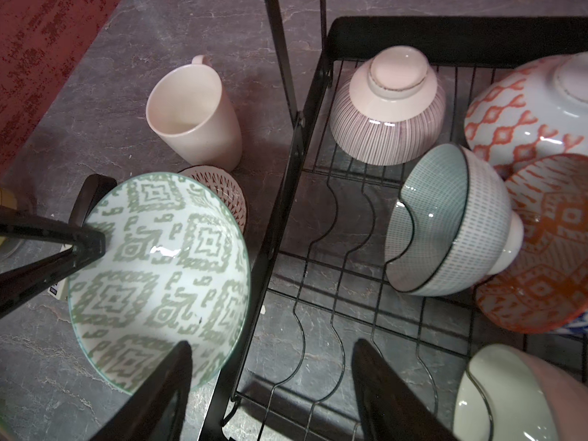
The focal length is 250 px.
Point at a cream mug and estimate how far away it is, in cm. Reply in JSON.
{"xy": [190, 115], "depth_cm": 29.9}
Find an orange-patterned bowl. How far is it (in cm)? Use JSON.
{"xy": [543, 187], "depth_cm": 19.2}
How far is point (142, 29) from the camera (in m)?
0.467
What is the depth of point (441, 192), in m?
0.214
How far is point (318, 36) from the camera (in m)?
0.364
